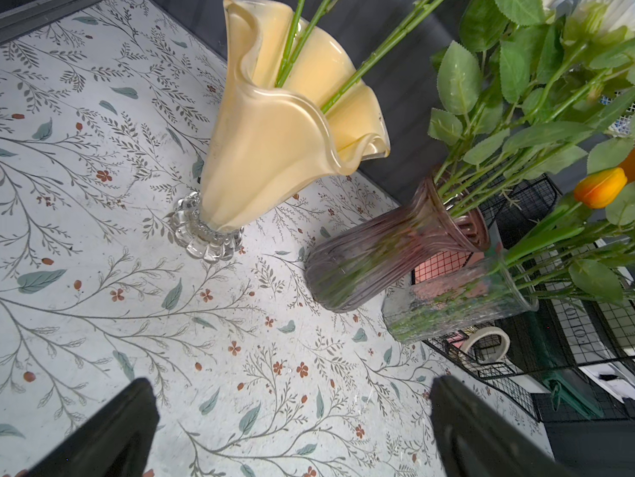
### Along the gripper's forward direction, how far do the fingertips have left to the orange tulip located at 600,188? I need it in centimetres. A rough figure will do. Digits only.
24

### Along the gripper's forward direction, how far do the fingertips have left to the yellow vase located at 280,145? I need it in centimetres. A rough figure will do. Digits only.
14

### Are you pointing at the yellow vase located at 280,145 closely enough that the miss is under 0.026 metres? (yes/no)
No.

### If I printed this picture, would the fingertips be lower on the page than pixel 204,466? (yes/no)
No.

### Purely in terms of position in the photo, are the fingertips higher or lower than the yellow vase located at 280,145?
Lower.

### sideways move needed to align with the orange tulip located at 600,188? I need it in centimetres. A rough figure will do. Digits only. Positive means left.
-35

